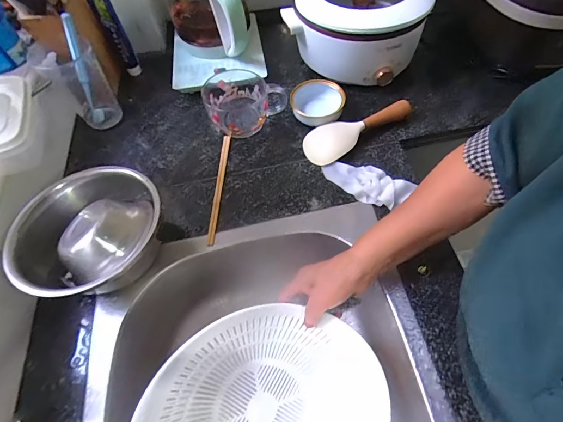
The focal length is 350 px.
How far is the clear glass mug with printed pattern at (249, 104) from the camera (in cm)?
63.2
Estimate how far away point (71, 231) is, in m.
0.41
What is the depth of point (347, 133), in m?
0.62
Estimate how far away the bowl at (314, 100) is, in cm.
65.2
